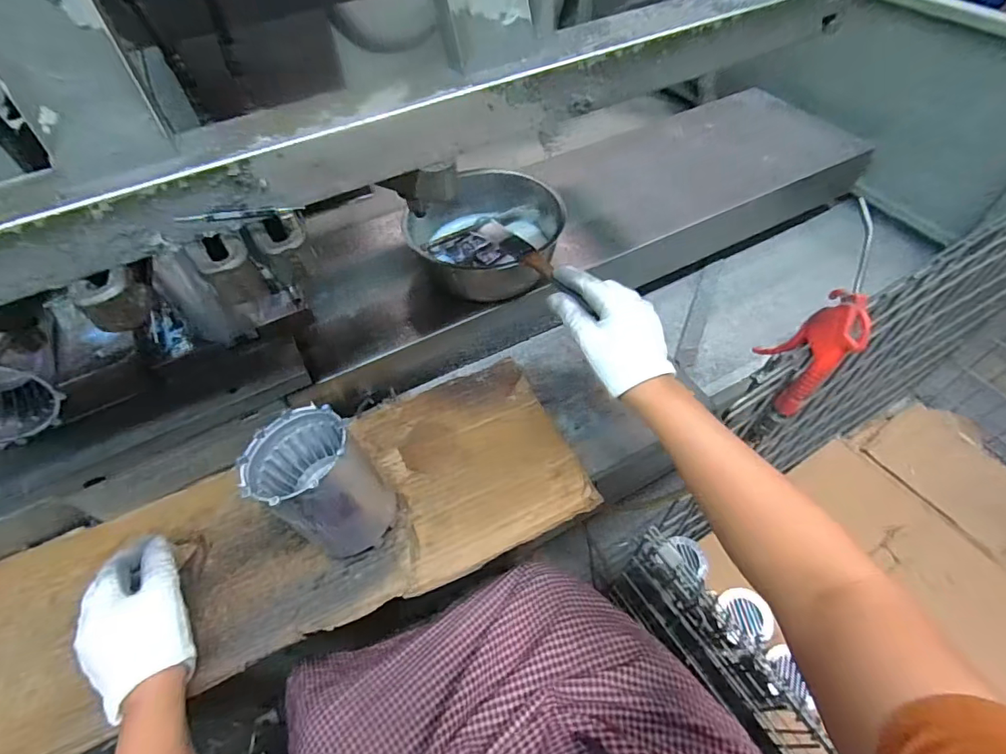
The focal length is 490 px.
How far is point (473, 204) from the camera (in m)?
0.56
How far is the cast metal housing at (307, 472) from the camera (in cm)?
45.5
